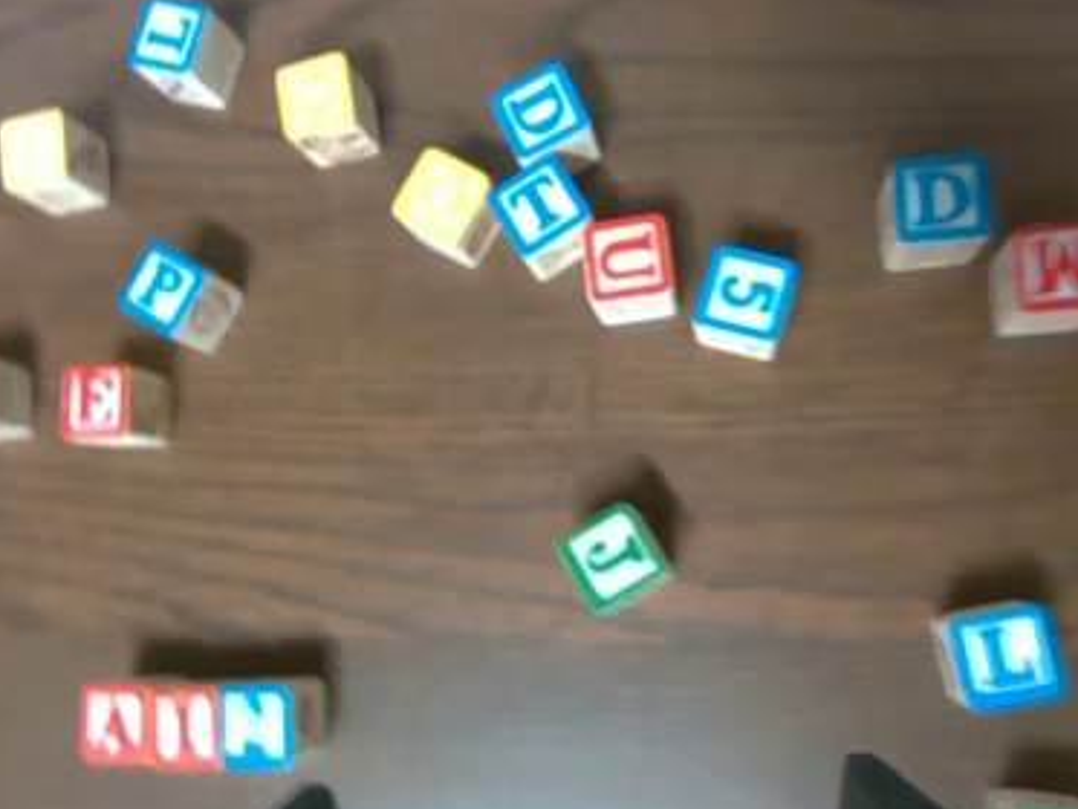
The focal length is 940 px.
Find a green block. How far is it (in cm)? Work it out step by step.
Position in the image: (614, 559)
Edges: (590, 523), (638, 595)
Size in the image = sqrt((638 - 590)**2 + (595 - 523)**2) = 87 px
Actual size ~ 3.1 cm
Depth = focal length * actual size / size in the image = 940 * 3.1 / 87 = 33.5 cm
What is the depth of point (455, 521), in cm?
37.7
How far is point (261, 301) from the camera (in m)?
0.40
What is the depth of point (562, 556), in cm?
33.8
